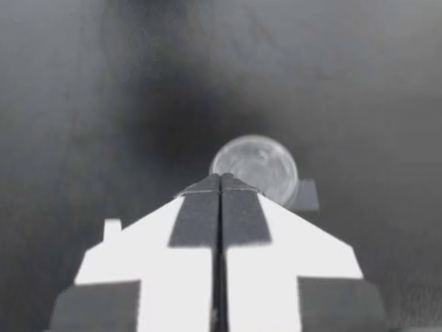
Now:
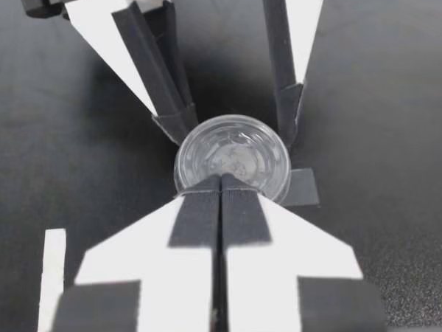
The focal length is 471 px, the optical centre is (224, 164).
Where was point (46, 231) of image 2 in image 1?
[107, 225]
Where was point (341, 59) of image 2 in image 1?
[340, 94]
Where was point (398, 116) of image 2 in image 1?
[386, 141]
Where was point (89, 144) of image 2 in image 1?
[139, 158]
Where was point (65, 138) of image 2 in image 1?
[119, 152]
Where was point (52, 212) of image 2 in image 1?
[111, 210]
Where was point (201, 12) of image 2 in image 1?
[227, 54]
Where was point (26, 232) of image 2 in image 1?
[91, 225]
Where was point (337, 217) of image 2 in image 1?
[336, 219]
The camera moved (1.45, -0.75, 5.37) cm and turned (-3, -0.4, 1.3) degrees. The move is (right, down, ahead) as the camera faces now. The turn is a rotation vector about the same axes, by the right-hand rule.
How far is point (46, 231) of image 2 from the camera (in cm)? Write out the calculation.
Same point in image 1: (107, 225)
Lens distortion: small
Corrected for the turn = (107, 225) rotated by (3, 0.4, -1.3) degrees = (112, 203)
Disparity in x = 112 − 46 = 66 px
Pixels from centre = 112 − 224 = -112 px
Depth = (focal length × move right − pixels from centre × move ahead) / disparity = (471 × 1.45 − (-112) × 5.37) / 66 = (682.95 − (-601.44)) / 66 = 1284.39 / 66 = 19.5 cm
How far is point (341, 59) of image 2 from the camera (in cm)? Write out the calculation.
Same point in image 1: (340, 94)
Lens distortion: small
Corrected for the turn = (340, 94) rotated by (3, 0.4, -1.3) degrees = (343, 66)
Disparity in y = 66 − 59 = 7 px, too small to triangulate
Estimated depth ≈ 23.9 cm
